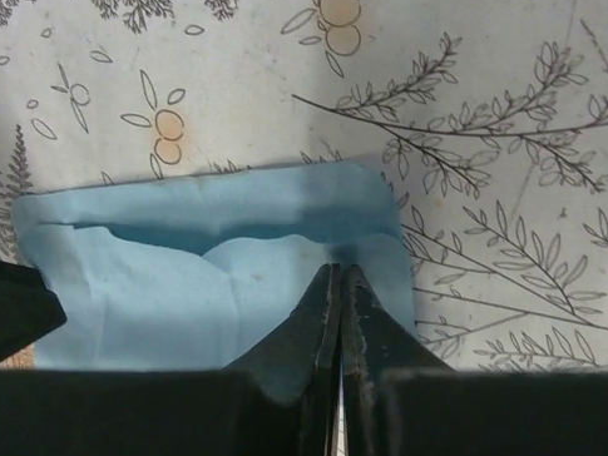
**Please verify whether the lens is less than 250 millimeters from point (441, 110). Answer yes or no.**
yes

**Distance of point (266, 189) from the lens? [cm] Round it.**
about 15 centimeters

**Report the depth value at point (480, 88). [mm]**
about 121 millimeters

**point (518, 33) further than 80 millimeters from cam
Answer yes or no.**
yes

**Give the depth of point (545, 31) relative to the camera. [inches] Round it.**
about 4 inches

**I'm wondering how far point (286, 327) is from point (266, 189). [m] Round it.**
about 0.06 meters

